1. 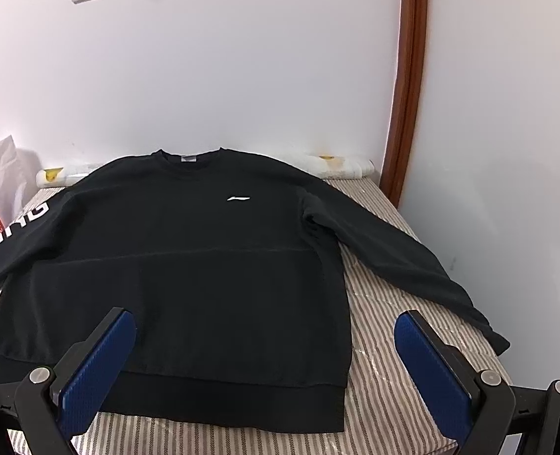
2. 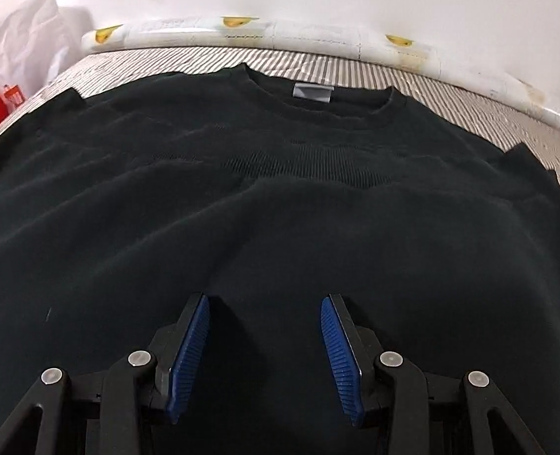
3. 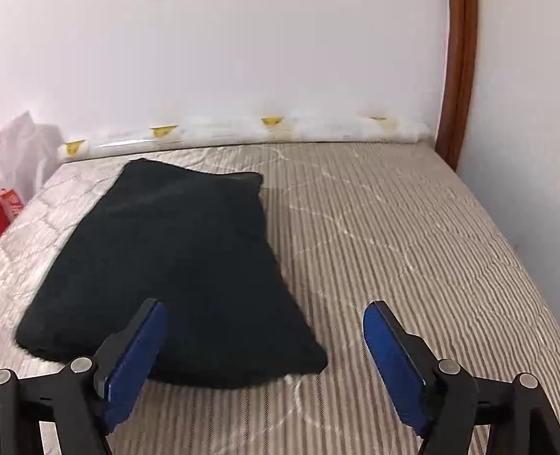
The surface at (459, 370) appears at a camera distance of seven centimetres.
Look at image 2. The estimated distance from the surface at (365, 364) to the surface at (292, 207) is nine centimetres.
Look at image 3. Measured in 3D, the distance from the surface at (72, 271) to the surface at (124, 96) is forty-eight centimetres.
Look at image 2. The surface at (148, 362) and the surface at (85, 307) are six centimetres apart.
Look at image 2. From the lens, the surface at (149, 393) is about seven centimetres away.
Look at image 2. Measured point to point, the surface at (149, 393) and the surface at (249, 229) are nine centimetres apart.
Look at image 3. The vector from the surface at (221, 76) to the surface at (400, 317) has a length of fifty-seven centimetres.
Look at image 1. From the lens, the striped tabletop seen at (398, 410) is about twenty-eight centimetres away.
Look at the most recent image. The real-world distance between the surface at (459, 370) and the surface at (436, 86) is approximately seventy-two centimetres.
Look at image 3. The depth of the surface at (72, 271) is twenty-nine centimetres.
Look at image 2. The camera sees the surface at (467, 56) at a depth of thirty-six centimetres.
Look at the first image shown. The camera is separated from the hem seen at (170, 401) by twenty-seven centimetres.
